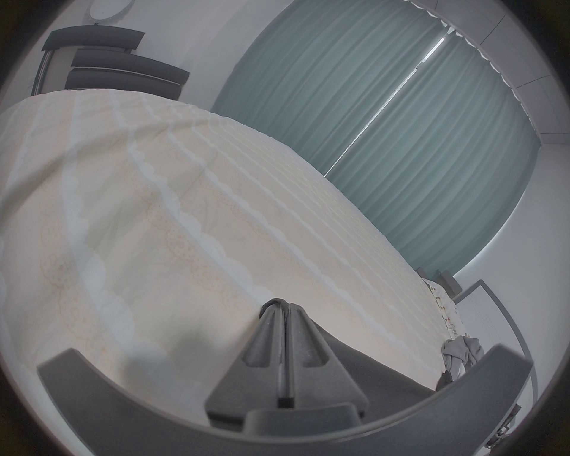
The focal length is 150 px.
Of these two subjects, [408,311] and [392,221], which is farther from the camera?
[392,221]

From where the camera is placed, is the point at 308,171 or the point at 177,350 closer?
the point at 177,350

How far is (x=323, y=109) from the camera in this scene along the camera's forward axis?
113.6cm

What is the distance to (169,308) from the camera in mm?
66

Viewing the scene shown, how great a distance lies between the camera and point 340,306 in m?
0.15

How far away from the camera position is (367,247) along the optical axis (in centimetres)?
41.8

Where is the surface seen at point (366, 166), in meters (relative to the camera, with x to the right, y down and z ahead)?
(0.684, -0.521, 1.150)

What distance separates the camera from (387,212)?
46.61 inches

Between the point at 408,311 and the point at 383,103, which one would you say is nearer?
the point at 408,311

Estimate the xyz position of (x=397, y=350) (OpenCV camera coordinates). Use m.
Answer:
(0.161, 0.175, 0.152)

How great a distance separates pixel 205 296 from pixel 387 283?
0.39 m

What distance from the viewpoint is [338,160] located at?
1.23m

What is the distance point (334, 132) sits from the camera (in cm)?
117.0

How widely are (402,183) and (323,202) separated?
3.634ft

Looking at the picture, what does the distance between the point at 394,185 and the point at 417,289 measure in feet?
2.88

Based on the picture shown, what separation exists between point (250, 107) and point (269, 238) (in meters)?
1.82

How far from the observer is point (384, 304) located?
0.23 metres

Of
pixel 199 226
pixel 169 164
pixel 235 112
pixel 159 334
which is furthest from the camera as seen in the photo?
pixel 235 112

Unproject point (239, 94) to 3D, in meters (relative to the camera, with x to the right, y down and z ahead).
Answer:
(-0.506, -1.509, 1.360)

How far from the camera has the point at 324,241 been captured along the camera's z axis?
0.25 metres

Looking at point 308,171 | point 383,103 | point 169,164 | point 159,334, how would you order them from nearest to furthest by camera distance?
point 159,334 < point 169,164 < point 308,171 < point 383,103

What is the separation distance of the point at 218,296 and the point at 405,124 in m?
1.58

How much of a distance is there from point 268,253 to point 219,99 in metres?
2.22
